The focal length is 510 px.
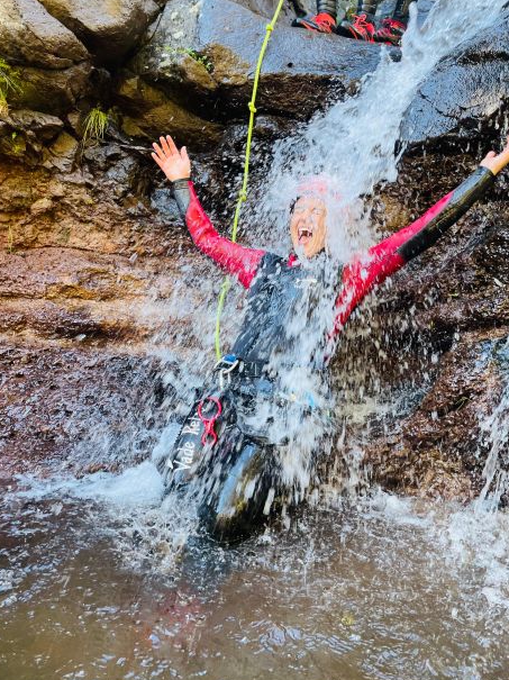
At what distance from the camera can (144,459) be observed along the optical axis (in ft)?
12.7

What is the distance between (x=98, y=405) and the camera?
4.19 m

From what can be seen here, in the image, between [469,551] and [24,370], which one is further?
[24,370]

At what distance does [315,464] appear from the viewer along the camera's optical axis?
3661 millimetres

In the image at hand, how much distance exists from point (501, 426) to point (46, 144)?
4653 millimetres

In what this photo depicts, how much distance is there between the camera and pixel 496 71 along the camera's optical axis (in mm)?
4196

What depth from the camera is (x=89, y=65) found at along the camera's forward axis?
4821 millimetres

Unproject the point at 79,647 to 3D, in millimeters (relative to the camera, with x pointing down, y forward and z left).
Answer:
(1134, 1912, 646)

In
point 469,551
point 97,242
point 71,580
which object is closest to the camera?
point 71,580

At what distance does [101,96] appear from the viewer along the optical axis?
17.1 feet

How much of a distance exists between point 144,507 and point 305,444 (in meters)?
1.14

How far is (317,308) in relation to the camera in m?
3.67

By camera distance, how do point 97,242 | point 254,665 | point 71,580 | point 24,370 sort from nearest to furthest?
point 254,665 → point 71,580 → point 24,370 → point 97,242

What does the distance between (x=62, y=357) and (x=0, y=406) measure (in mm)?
627

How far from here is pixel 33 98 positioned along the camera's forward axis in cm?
464

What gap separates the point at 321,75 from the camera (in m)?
4.99

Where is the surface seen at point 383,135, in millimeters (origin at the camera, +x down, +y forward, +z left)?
(-1895, 4724, -1198)

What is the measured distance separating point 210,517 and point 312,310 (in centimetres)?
159

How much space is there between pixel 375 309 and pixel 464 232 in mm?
998

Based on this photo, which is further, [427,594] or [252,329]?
[252,329]

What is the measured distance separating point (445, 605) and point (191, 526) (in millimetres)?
1330

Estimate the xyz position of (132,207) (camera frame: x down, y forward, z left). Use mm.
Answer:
(-1369, 5297, 1264)

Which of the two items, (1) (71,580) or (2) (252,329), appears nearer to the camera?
(1) (71,580)
